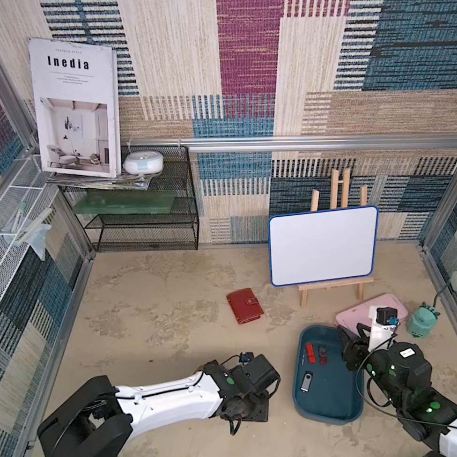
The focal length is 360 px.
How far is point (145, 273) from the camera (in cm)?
116.4
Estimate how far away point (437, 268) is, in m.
1.220
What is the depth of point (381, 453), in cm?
81.5
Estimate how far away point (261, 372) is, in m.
0.668
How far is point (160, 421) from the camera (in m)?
0.505
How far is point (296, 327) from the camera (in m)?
1.025
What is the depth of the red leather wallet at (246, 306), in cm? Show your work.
Physical size ≈ 11.6 cm
Edge pixels: (238, 290), (254, 323)
Size in the image = √((254 − 238)² + (323 − 290)²) = 37 px
Depth = focal length × physical size ÷ size in the image = 360 × 11.6 ÷ 37 = 112.9 cm
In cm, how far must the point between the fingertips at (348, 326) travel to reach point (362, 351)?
10.7
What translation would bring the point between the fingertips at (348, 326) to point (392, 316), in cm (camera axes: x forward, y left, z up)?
-13.1, -4.5, 3.6
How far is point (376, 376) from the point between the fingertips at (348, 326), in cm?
14.9
